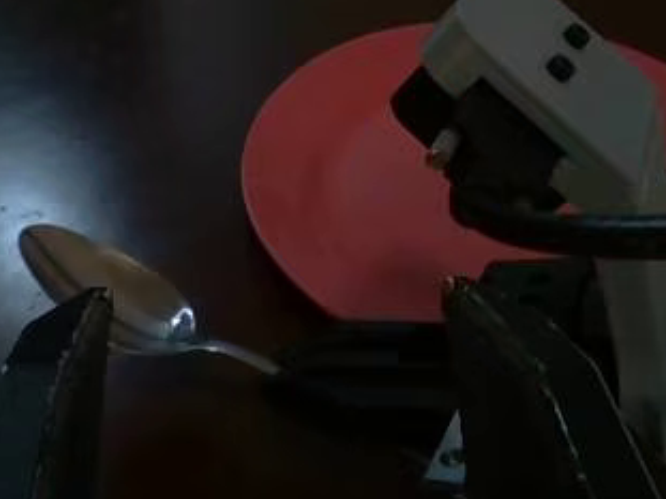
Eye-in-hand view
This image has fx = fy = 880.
### Which is at less depth: the spot at pixel (589, 56) or the spot at pixel (185, 217)?
the spot at pixel (589, 56)

### Checking: how far is the spot at pixel (133, 341) from my camera right now?
about 26.4 cm

### Between the spot at pixel (195, 382) and the spot at pixel (58, 360), how far is it?
about 21.8 cm

